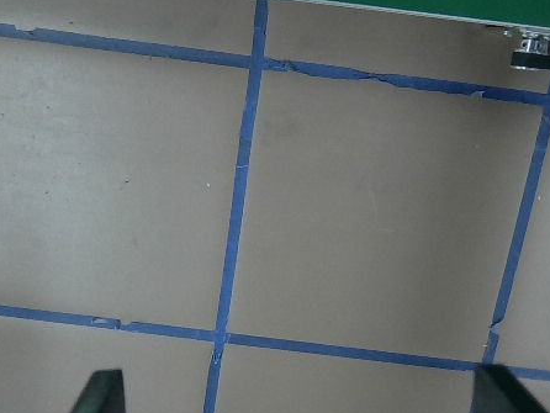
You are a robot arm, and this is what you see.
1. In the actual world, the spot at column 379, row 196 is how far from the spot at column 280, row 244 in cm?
9.1
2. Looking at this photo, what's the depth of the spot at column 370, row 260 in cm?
48.8
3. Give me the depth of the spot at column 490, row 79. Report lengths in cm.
44.7
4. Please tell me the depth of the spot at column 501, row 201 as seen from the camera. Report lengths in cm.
47.6
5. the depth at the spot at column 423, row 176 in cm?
46.8
